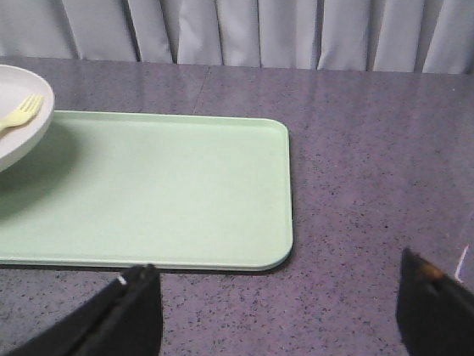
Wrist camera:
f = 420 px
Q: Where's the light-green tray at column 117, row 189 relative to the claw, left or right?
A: Left.
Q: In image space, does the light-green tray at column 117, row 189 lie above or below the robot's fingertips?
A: Above.
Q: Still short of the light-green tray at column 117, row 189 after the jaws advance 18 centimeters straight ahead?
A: Yes.
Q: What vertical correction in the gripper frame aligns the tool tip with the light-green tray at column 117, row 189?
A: Down 9.9 centimeters.
